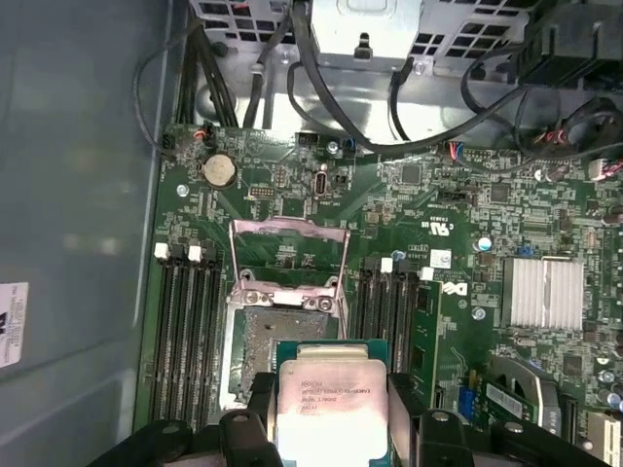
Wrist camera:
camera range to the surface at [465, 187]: 0.248 meters
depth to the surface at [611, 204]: 0.247 meters
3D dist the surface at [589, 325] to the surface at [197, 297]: 0.248 meters
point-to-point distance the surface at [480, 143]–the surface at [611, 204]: 0.091 meters
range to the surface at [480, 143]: 0.261 meters
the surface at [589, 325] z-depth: 0.242 meters
